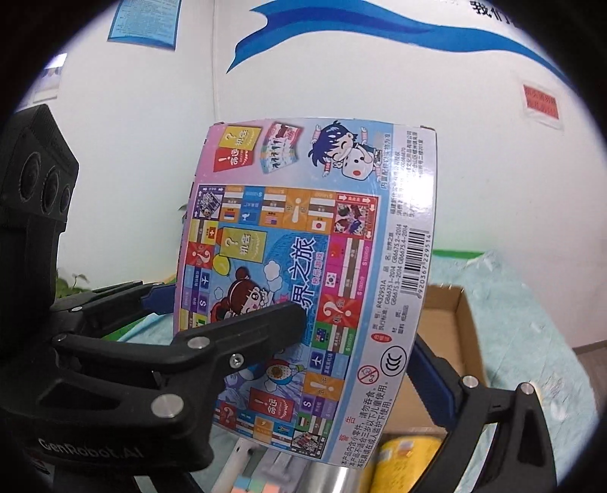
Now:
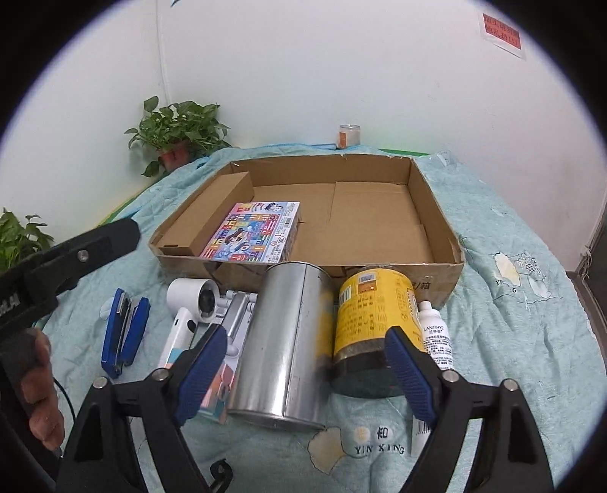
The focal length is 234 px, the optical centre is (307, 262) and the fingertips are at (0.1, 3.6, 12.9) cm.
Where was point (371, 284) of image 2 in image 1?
[408, 452]
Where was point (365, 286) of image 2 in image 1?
[403, 452]
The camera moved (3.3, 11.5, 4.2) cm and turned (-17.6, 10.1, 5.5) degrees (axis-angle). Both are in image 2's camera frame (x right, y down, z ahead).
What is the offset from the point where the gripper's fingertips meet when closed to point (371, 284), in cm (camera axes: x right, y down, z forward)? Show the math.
In image 1: (408, 452)
Lens distortion: too large to triangulate
Estimated depth ≈ 20.8 cm
Right of the camera ≈ 5.9 cm
Down from the camera ≈ 2.1 cm
From the fingertips = (right, down, depth) − fingertips = (5.9, 2.1, 20.8) − (0.1, 3.6, 12.9) = (5.8, -1.5, 7.9) cm
Between the fingers? no
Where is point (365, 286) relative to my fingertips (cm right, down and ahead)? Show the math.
In image 1: (403, 452)
Lens distortion: too large to triangulate
Estimated depth ≈ 21.0 cm
Right of the camera ≈ 5.4 cm
Down from the camera ≈ 2.2 cm
From the fingertips = (right, down, depth) − fingertips = (5.4, 2.2, 21.0) − (0.1, 3.6, 12.9) = (5.3, -1.4, 8.1) cm
Between the fingers? no
